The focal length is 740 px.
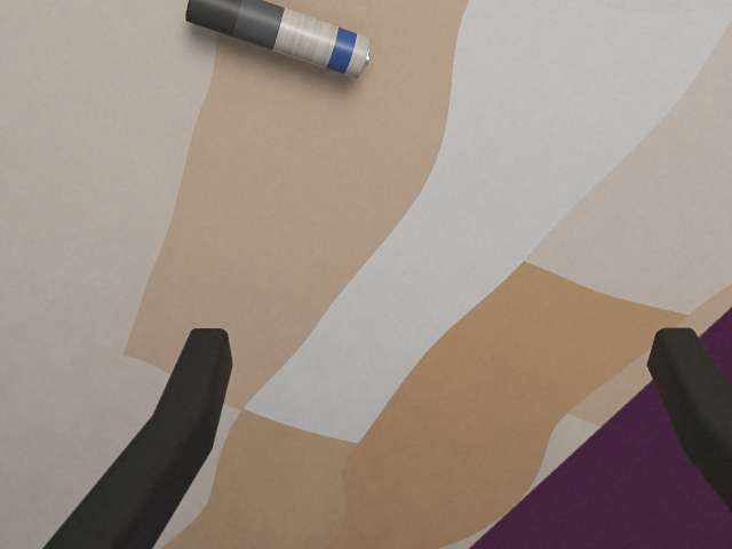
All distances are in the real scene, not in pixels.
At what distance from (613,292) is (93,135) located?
0.166 meters

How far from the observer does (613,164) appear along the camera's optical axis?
21.1 centimetres

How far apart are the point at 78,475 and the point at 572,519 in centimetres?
138.3

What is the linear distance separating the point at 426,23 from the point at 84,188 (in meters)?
0.108

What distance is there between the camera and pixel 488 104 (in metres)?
0.199

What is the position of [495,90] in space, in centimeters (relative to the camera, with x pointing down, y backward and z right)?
(-4.9, -19.7, 3.5)

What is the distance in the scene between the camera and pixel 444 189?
0.705 ft

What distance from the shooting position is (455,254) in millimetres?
229

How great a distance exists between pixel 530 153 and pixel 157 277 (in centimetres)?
12.1

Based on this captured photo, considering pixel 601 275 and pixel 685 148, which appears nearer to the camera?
pixel 685 148

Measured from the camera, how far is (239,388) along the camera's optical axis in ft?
0.867

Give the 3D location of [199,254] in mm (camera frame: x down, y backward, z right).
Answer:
(-6, -228, -52)

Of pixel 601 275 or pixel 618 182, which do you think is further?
pixel 601 275

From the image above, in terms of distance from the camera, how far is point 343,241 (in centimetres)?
22.6

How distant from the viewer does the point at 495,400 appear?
270 millimetres

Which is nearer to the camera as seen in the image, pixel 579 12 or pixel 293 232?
pixel 579 12

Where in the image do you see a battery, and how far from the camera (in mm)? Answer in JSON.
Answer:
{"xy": [284, 32], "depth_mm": 176}

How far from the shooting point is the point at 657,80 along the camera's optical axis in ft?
0.641
